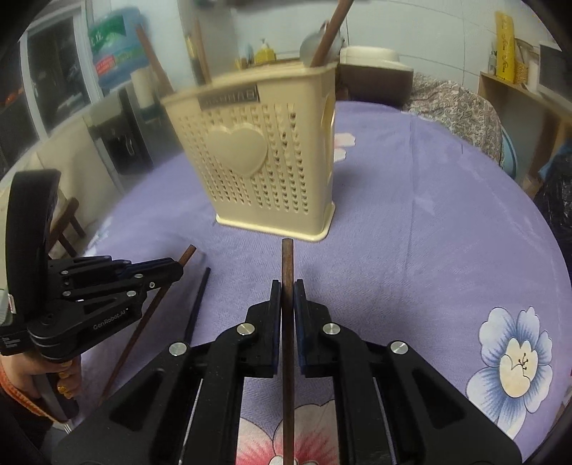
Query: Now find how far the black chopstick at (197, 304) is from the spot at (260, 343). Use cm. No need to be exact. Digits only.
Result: 14
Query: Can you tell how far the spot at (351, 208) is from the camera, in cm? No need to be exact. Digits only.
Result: 24
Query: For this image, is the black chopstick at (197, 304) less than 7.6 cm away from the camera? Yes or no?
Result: No
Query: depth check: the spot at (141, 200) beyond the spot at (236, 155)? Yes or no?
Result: Yes
